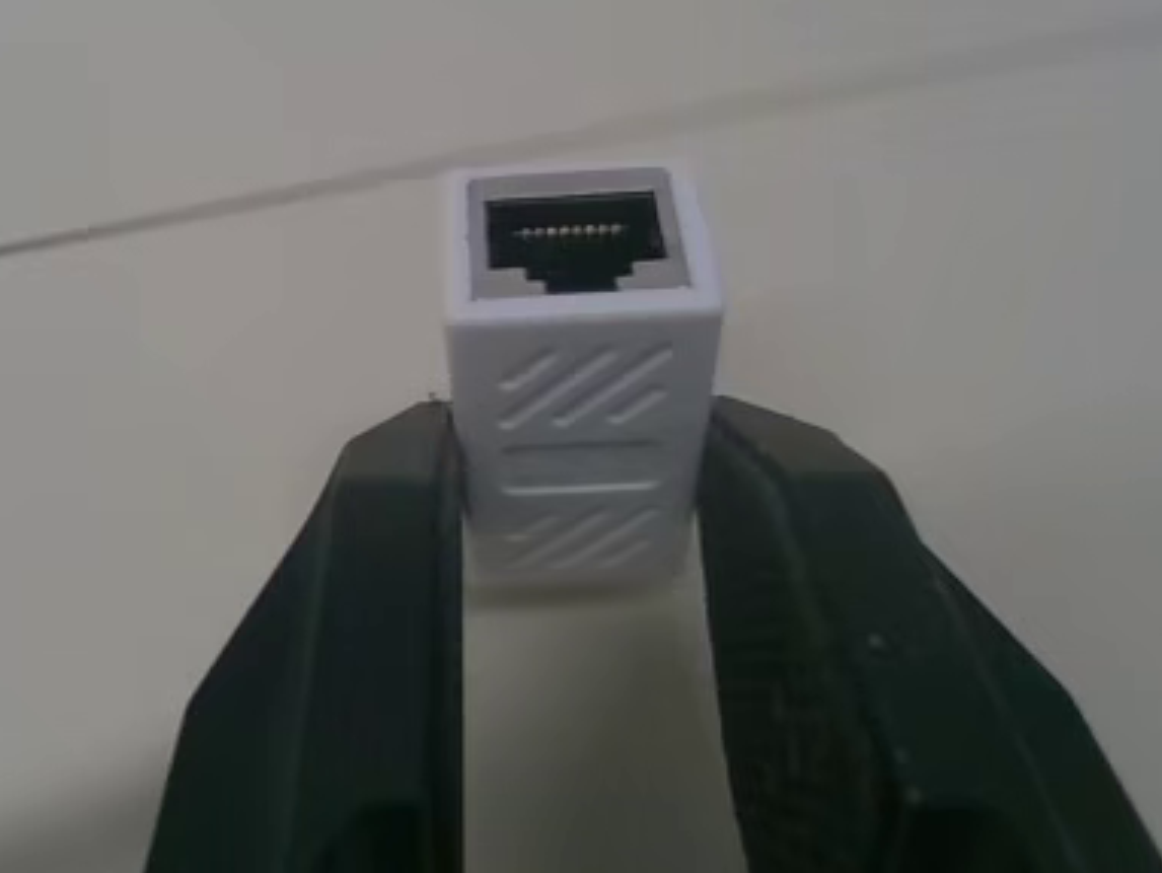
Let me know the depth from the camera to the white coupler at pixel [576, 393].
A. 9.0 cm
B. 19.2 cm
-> A. 9.0 cm
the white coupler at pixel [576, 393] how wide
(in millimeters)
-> 20 mm
